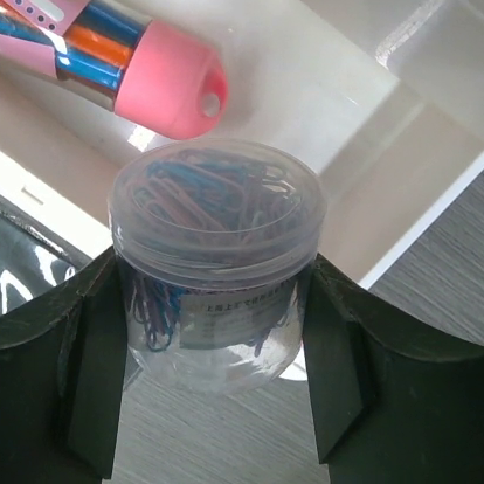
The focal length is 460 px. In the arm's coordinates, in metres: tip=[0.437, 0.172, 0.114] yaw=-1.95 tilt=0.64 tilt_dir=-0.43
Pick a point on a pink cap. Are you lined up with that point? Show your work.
Pink cap: at (167, 82)
Spot straight below the gripper: (218, 258)
Gap right in the picture ≈ -0.019 m
Gap up in the picture ≈ 0.056 m
Picture right, in the arm's axes = (cos(yaw), sin(yaw)) = (cos(-1.95), sin(-1.95)) = (-0.370, -0.929)
Picture up, in the arm's axes = (-sin(yaw), cos(yaw)) = (0.929, -0.370)
Move = gap right × picture right + gap up × picture up = -0.019 × (-0.370, -0.929) + 0.056 × (0.929, -0.370) = (0.059, -0.003) m
Target = tip + move = (0.437, 0.172) + (0.059, -0.003) = (0.496, 0.169) m
Distance to move = √(0.059² + (-0.003)²) = 0.059 m
Lined up (within 0.02 m)? 0.059 ≥ 0.02, so no
